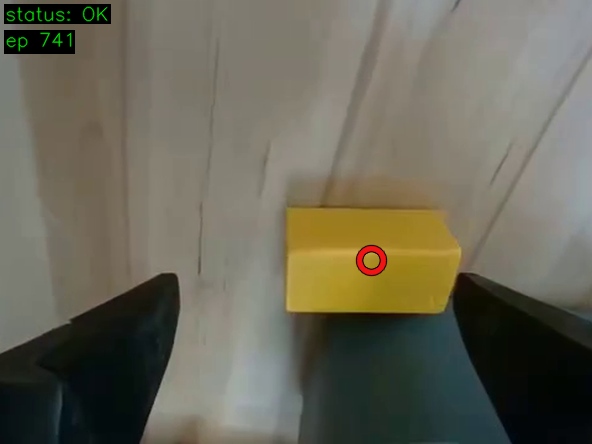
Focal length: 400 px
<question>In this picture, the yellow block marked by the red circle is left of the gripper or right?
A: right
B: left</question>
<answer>A</answer>
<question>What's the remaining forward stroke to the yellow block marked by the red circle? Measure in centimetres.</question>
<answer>3 cm</answer>
